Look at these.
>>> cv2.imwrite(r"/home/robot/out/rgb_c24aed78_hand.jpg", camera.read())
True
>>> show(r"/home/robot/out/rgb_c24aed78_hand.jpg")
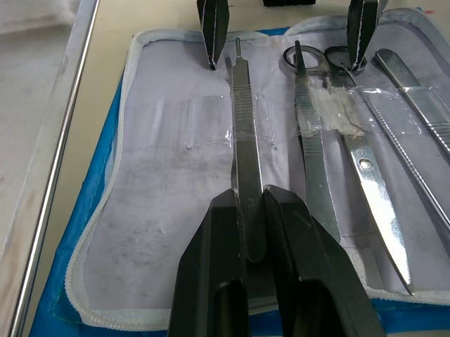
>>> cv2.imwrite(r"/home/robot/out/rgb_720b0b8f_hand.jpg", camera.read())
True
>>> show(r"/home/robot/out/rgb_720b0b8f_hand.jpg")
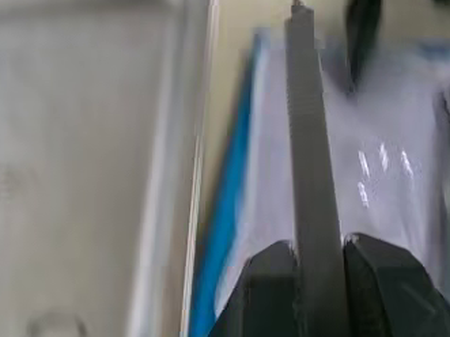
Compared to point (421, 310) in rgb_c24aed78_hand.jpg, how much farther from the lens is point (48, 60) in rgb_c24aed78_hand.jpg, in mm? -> approximately 124 mm
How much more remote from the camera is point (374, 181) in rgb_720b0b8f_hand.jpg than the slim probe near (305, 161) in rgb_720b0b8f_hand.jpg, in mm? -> approximately 105 mm
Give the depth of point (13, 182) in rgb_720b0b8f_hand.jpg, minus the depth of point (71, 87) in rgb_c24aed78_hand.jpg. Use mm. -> 92 mm
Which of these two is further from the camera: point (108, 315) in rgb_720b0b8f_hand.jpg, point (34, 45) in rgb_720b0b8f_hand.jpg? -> point (34, 45) in rgb_720b0b8f_hand.jpg
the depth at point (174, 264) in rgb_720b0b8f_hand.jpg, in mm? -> approximately 212 mm
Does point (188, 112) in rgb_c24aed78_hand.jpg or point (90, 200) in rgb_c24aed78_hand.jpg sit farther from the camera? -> point (188, 112) in rgb_c24aed78_hand.jpg
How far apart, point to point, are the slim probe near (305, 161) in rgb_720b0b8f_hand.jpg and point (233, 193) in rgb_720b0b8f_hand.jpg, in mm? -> approximately 114 mm
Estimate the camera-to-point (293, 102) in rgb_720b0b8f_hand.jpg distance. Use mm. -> approximately 121 mm
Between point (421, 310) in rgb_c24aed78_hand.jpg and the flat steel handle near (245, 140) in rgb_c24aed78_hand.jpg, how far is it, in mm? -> approximately 85 mm
